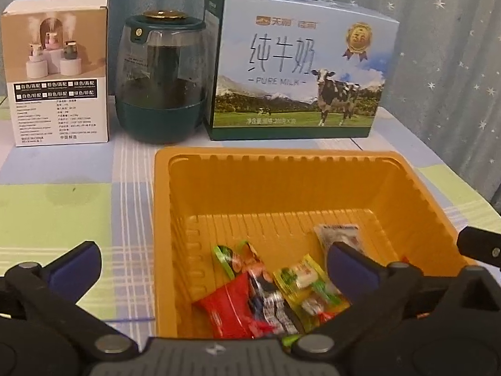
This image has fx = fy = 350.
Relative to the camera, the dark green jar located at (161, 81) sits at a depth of 0.40 metres.
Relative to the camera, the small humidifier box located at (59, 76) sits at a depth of 0.39 metres.
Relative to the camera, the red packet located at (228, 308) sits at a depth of 0.23 metres.
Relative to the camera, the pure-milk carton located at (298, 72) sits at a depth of 0.45 metres.
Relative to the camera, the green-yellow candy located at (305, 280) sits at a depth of 0.28 metres.
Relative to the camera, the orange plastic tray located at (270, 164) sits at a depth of 0.33 metres.
